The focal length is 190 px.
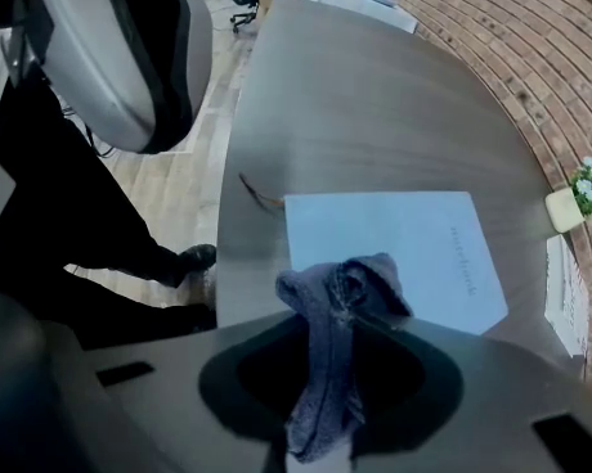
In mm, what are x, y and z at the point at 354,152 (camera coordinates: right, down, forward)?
(57, -85, 176)

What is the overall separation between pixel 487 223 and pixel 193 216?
107.5 centimetres

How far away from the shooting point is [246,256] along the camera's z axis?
0.452 feet

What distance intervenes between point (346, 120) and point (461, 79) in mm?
552

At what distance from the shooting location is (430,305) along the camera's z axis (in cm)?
12.9

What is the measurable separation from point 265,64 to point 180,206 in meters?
0.916

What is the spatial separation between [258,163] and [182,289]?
0.828 meters

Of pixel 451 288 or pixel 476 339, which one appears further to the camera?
pixel 451 288

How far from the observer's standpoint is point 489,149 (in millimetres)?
230

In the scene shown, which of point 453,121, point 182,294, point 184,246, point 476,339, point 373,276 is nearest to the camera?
point 476,339

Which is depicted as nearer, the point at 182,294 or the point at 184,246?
the point at 182,294

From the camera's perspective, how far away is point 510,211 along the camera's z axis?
190 millimetres

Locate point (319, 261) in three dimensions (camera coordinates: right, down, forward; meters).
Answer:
(0.016, 0.018, 0.133)

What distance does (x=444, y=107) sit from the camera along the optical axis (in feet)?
0.794

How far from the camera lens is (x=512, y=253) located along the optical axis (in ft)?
0.549

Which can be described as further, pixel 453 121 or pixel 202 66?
pixel 453 121

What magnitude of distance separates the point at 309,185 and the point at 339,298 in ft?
0.313

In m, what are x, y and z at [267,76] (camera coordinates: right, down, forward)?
(-0.044, -0.196, 0.197)

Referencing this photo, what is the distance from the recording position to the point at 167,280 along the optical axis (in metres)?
0.664

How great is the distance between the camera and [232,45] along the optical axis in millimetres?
1384

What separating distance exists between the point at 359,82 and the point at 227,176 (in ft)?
0.769

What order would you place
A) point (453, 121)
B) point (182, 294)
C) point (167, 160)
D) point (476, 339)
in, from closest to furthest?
point (476, 339) → point (453, 121) → point (182, 294) → point (167, 160)

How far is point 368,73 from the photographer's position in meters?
0.231
